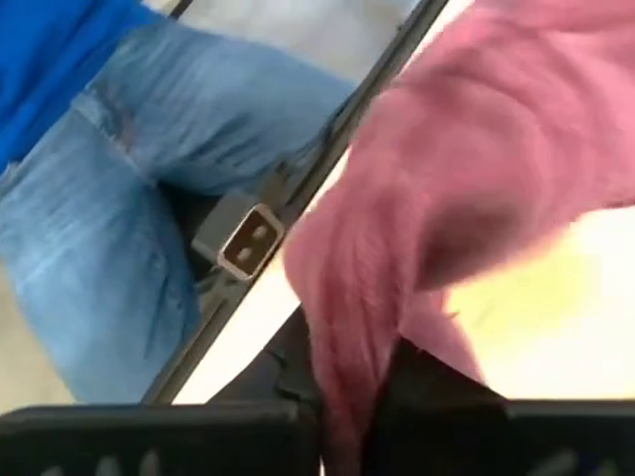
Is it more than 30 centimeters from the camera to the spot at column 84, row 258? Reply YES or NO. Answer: YES
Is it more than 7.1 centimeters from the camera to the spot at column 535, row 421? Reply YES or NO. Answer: NO
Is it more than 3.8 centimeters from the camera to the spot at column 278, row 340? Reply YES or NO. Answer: YES
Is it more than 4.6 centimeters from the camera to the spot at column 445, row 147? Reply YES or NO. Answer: YES
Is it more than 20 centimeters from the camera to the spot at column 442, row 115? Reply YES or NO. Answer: NO
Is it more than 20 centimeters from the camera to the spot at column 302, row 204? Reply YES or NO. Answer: YES
